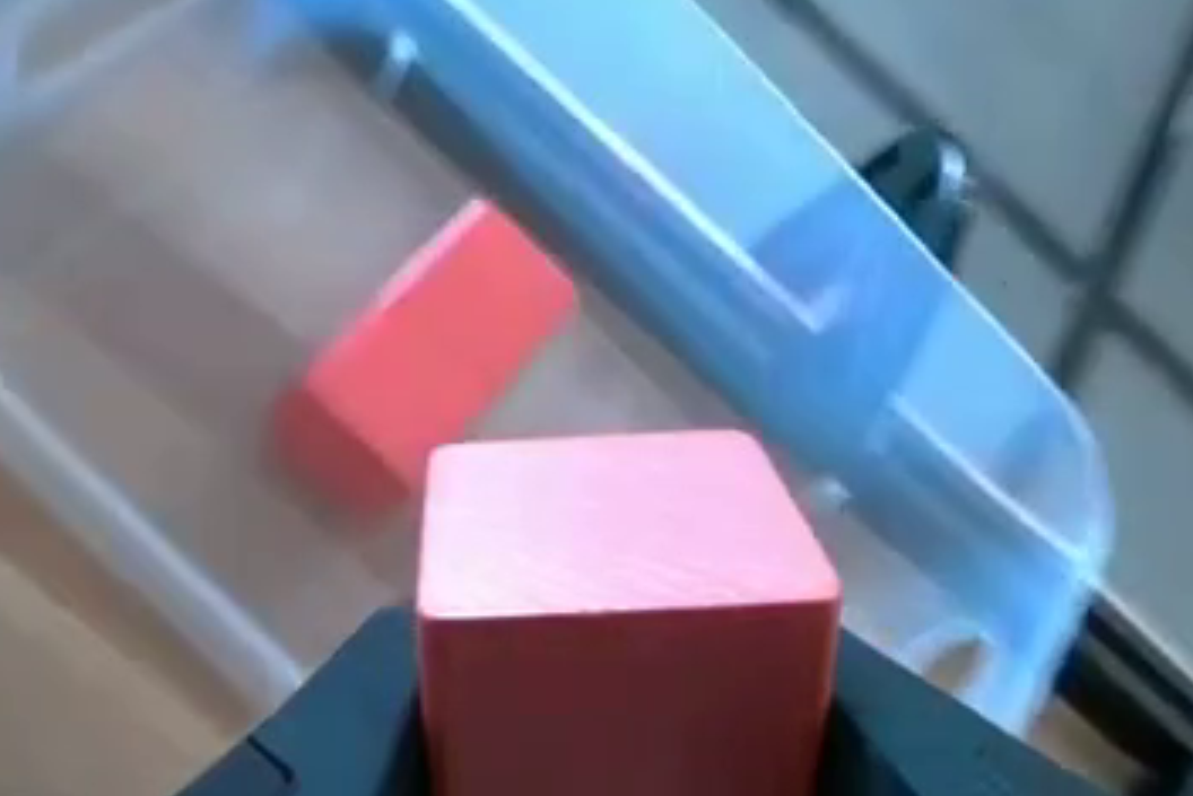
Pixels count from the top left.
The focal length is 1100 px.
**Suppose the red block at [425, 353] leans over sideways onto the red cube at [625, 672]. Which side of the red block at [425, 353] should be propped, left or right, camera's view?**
right

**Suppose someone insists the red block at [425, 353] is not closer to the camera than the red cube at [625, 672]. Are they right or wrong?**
right

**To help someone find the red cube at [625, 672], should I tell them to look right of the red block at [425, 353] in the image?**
yes

